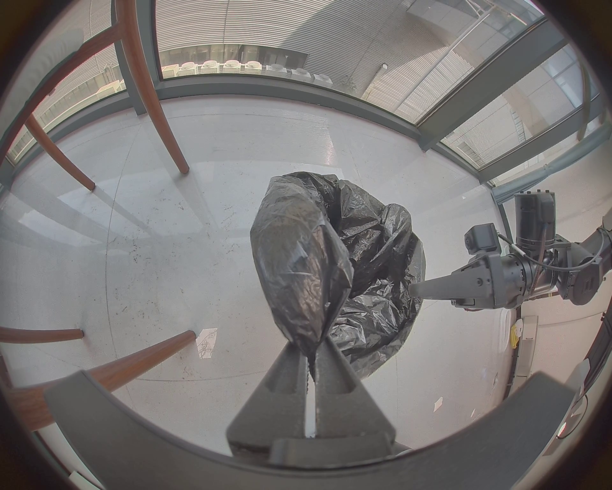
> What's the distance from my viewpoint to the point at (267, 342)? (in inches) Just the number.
13.7
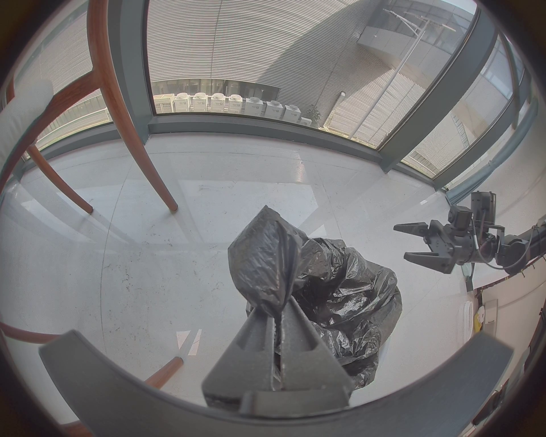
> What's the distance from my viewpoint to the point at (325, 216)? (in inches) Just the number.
20.8
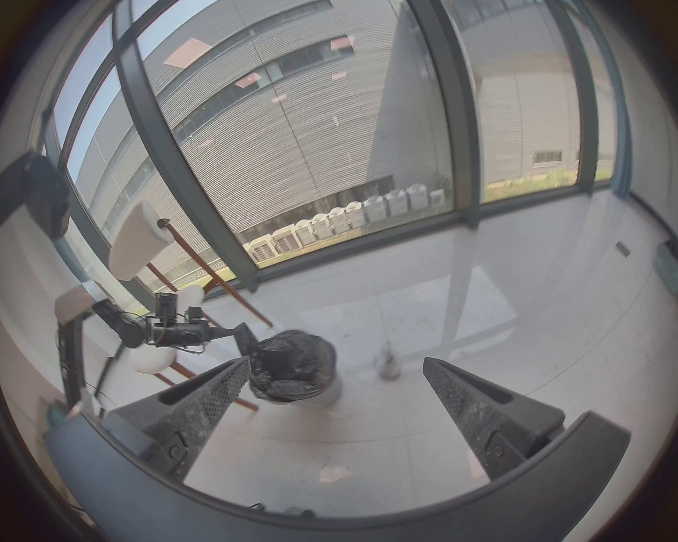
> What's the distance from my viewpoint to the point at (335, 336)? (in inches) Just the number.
28.8
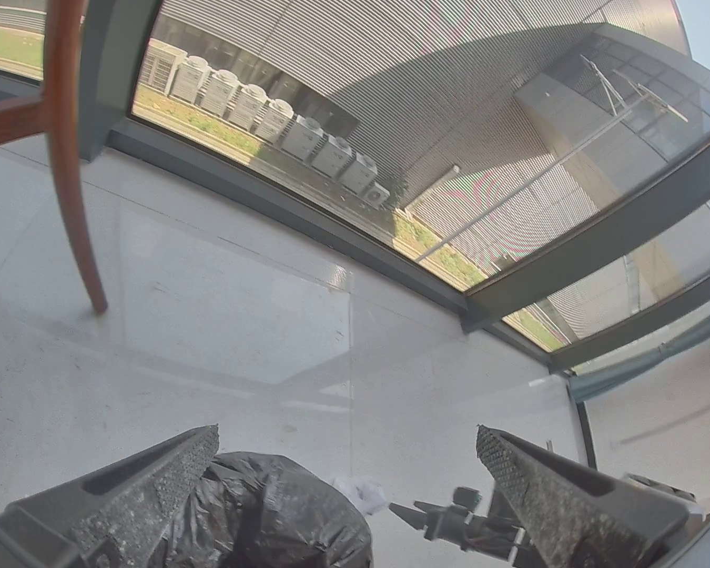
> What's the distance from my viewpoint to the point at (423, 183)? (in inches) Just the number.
29.1
